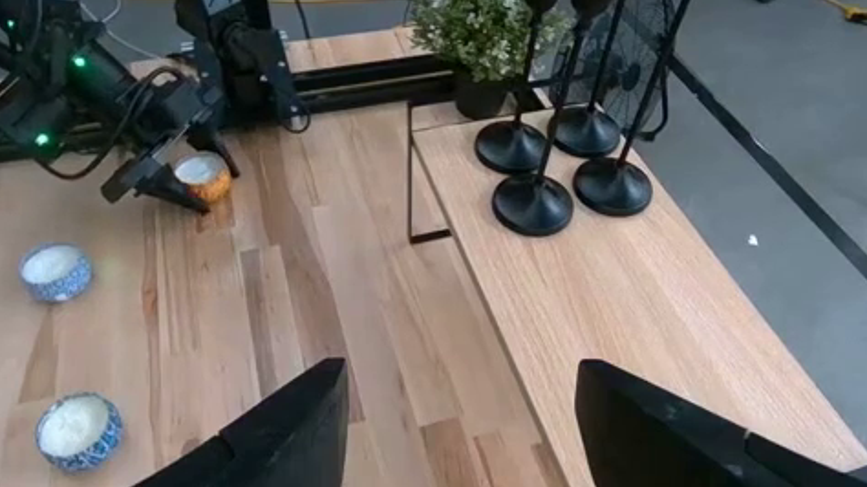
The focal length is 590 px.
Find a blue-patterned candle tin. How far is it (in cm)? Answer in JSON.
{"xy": [79, 462], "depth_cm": 48.0}
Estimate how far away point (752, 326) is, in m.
0.441
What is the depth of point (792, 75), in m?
2.457
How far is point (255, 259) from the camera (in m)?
0.651
